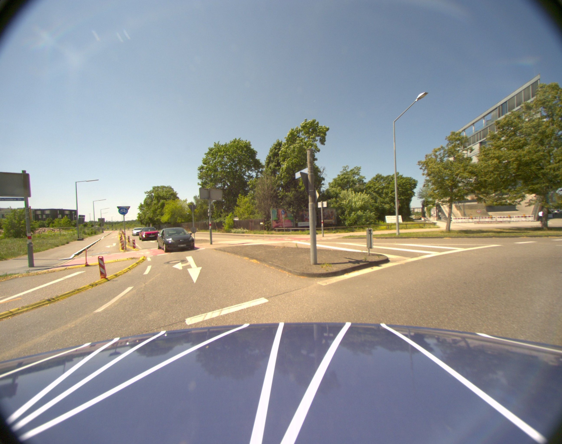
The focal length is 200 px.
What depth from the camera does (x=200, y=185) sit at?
45.4 m

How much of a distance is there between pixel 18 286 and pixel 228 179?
39953 mm

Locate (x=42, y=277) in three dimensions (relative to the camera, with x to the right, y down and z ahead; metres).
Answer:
(-9.34, 2.08, 7.68)

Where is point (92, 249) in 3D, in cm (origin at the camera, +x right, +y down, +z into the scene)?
(-1637, 220, 1701)

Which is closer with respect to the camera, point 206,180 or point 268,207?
point 268,207

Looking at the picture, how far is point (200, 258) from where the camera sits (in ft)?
32.1

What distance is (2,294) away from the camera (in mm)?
5731

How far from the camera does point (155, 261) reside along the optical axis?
10031mm

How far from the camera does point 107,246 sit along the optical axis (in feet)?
64.2

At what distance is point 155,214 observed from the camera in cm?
5601

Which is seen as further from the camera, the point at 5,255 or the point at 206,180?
the point at 206,180

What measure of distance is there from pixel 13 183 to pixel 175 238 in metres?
7.03

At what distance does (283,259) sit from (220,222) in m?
28.6

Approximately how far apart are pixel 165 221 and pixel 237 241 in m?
42.9

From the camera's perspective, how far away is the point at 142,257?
11101mm

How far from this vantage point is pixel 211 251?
1173 centimetres

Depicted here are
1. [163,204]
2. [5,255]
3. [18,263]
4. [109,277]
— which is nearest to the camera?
[109,277]

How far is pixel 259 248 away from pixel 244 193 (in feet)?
135

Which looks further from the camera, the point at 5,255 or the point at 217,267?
the point at 5,255

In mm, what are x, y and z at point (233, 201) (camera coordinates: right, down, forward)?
(-11843, -5552, 47812)

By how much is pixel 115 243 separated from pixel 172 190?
41.4 m

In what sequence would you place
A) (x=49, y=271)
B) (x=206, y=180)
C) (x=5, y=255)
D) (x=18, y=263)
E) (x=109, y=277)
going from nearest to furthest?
(x=109, y=277) < (x=49, y=271) < (x=18, y=263) < (x=5, y=255) < (x=206, y=180)

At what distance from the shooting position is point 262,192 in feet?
90.1
